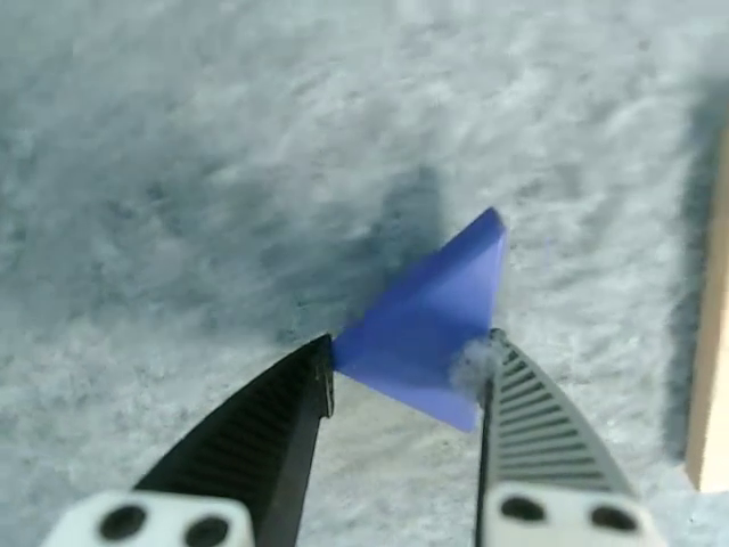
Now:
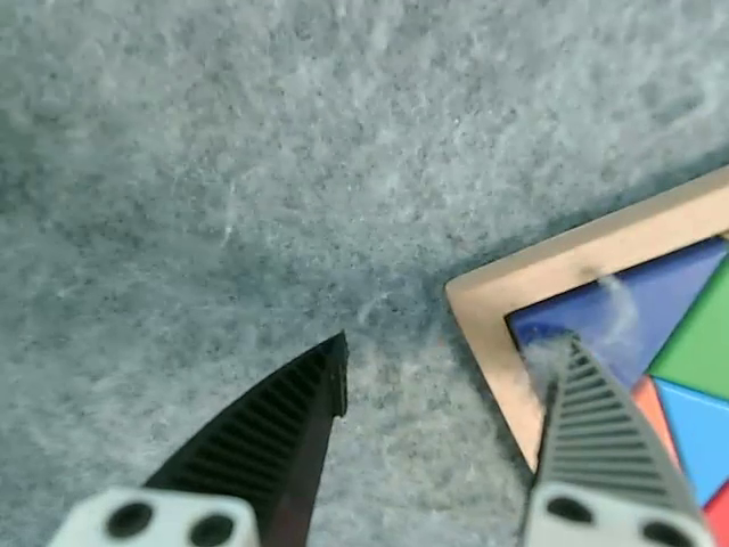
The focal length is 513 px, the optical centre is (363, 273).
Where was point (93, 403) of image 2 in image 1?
[197, 206]
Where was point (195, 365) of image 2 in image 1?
[355, 168]
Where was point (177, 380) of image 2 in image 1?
[324, 186]
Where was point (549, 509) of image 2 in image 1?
on the gripper
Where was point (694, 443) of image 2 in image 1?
out of view
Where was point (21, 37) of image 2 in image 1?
out of view
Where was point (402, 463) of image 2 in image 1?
[557, 327]
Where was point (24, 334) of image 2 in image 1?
[119, 82]
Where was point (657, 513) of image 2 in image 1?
on the gripper
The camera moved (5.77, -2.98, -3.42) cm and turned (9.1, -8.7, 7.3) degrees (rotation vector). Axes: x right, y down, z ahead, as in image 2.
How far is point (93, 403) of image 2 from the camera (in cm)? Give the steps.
Same point in image 1: (197, 206)
Lens distortion: small
Without the rotation = (197, 206) rotated by (-9.1, 8.7, -7.3) degrees = (278, 305)
Disparity in x = 278 - 93 = 185 px
Pixels from centre = 278 - 363 = -85 px
Depth = (focal length · move right - pixels from centre · move ahead) / disparity = (513 · 5.77 - (-85) · (-3.42)) / 185 = (2960.01 - 290.7) / 185 = 2669.31 / 185 = 14.4 cm
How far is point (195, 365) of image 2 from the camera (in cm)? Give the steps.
Same point in image 1: (355, 168)
Lens distortion: small
Without the rotation = (355, 168) rotated by (-9.1, 8.7, -7.3) degrees = (425, 247)
Disparity in x = 425 - 195 = 230 px
Pixels from centre = 425 - 363 = 62 px
Depth = (focal length · move right - pixels from centre · move ahead) / disparity = (513 · 5.77 - 62 · (-3.42)) / 230 = (2960.01 - (-212.04)) / 230 = 3172.05 / 230 = 13.8 cm
